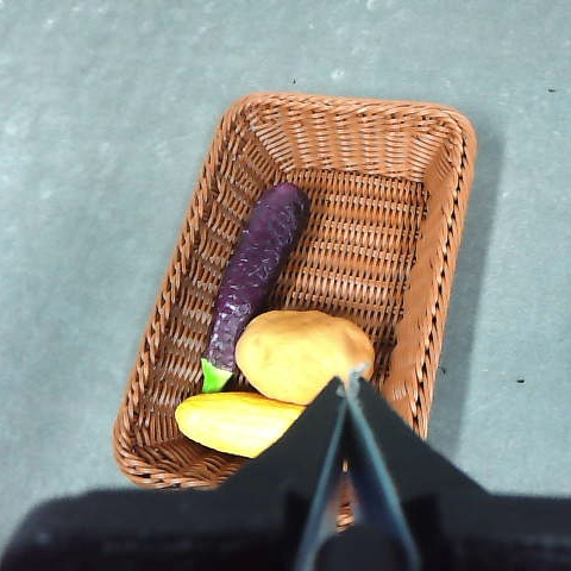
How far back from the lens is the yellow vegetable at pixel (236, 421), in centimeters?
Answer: approx. 33.8 centimeters
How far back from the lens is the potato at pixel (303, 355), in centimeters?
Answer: approx. 32.5 centimeters
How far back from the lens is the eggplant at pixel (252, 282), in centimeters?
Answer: approx. 37.1 centimeters
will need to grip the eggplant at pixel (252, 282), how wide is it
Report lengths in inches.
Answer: approx. 1.4 inches
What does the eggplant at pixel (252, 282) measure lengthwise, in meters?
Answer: approx. 0.140 meters
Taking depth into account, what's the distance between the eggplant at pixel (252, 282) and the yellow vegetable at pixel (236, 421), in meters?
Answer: approx. 0.094 meters
